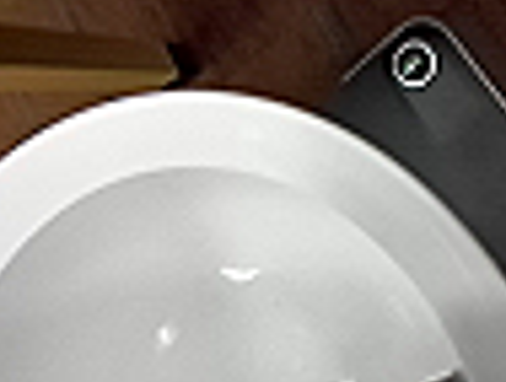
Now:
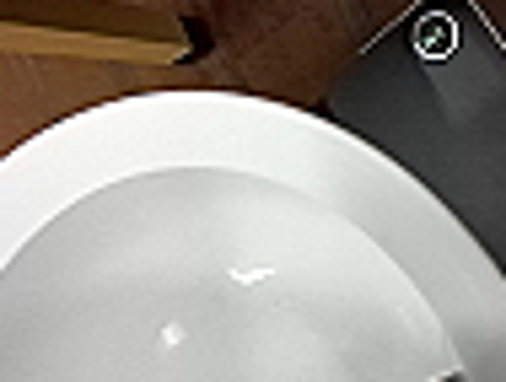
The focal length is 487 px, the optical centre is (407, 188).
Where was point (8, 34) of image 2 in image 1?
[1, 75]
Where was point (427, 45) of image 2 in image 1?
[406, 72]
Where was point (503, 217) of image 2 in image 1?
[486, 231]
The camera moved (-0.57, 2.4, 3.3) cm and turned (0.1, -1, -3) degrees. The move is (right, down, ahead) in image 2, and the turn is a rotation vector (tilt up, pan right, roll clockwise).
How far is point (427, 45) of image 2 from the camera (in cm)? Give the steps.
In image 1: (406, 72)
Lens distortion: small
Without the rotation = (406, 72) rotated by (-0.1, 1, 3) degrees = (421, 73)
Shift in y = 73 - 45 = 28 px
Pixels from centre = 73 - 188 = -115 px
Depth = (focal length * move down - pixels from centre * move ahead) / shift = (487 * 2.4 - (-115) * 3.3) / 28 = (1168.8 - (-379.5)) / 28 = 1548.3 / 28 = 55.3 cm
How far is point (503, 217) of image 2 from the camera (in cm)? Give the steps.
In image 1: (486, 231)
Lens distortion: small
Without the rotation = (486, 231) rotated by (-0.1, 1, 3) degrees = (492, 236)
Shift in y = 236 - 217 = 19 px
Pixels from centre = 236 - 188 = 48 px
Depth = (focal length * move down - pixels from centre * move ahead) / shift = (487 * 2.4 - 48 * 3.3) / 19 = (1168.8 - 158.4) / 19 = 1010.4 / 19 = 53.2 cm
